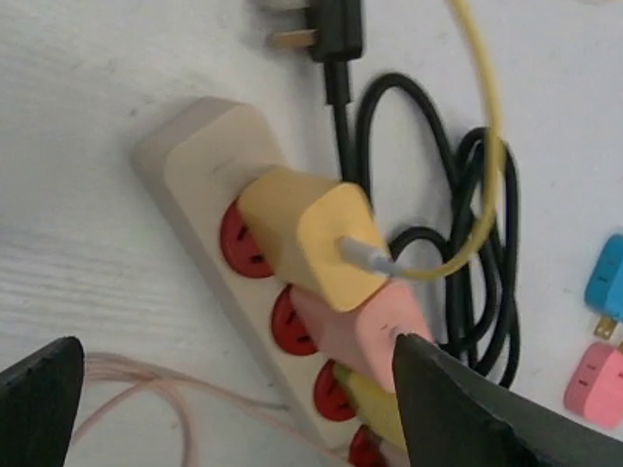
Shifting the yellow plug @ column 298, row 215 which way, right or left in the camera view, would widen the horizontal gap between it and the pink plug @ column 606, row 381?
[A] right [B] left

B

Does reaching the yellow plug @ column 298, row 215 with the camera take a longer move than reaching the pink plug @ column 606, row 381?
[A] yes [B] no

B

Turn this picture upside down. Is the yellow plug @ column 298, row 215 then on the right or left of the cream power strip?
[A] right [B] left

B

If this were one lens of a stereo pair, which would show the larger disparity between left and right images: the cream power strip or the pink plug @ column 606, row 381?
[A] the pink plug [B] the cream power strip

B

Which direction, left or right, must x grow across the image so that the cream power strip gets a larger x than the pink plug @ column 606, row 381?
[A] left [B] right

A

